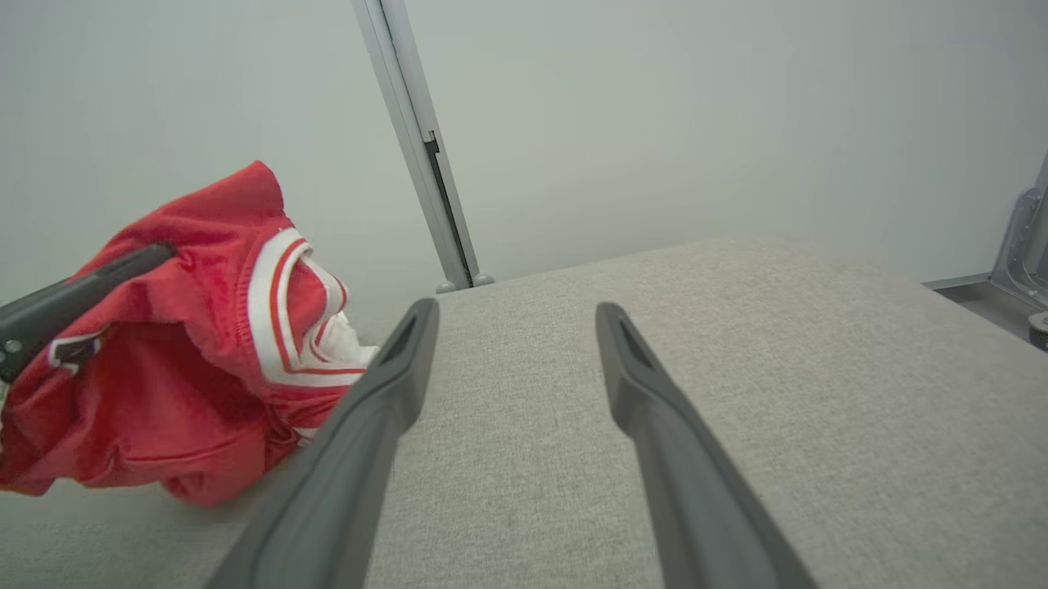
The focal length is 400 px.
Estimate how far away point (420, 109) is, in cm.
59.1
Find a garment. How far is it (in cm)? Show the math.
Pixel: (181, 369)
Edge pixels: (91, 260), (239, 492)
Size in pixels = √((239 - 91)² + (492 - 260)²) = 275 px
Actual size ≈ 14.1 cm
Distance = focal length · actual size / size in pixels = 400 · 14.1 / 275 = 20.5 cm
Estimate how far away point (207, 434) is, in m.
0.200
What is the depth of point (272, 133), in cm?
60.0
